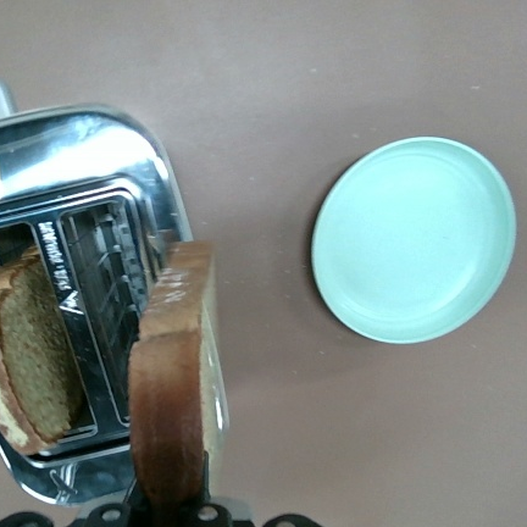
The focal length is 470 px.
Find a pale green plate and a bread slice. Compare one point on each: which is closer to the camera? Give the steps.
Pale green plate: at (414, 237), depth ≈ 46.7 cm
Bread slice: at (16, 340), depth ≈ 25.5 cm
Comparison: 25.5 < 46.7
Answer: bread slice
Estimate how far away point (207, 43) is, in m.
0.412
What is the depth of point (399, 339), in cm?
47.9
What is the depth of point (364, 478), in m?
0.546
